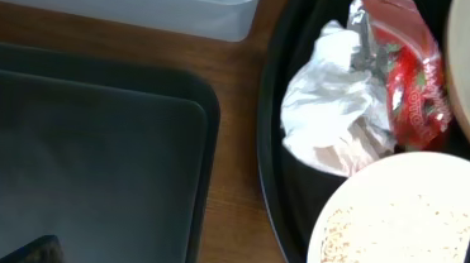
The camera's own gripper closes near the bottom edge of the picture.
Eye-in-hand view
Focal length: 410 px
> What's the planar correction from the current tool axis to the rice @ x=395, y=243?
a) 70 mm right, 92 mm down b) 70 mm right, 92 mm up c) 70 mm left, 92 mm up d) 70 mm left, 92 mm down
a
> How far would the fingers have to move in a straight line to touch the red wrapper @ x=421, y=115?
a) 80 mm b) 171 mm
b
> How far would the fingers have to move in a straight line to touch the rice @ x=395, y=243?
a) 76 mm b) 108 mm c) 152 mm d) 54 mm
c
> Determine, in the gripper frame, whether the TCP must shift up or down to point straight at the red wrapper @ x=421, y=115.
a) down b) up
a
